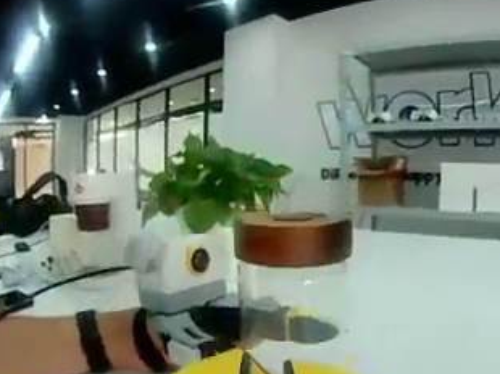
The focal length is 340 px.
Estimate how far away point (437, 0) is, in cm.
231.4
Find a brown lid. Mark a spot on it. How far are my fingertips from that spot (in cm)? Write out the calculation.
Where the fingertips would meet: pixel (309, 330), depth ≈ 12.8 cm
Brown lid: pixel (308, 239), depth ≈ 19.2 cm
Forward = object depth - fingertip depth = 19.2 - 12.8 = 6.4 cm
Right of the fingertips ≈ 0.4 cm
Down from the fingertips ≈ -2.8 cm
Straight-line distance = √(forward² + right² + down²) = √(6.4² + 0.4² + (-2.8)²) = 7.0 cm
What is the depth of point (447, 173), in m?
1.945
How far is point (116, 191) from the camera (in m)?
0.615
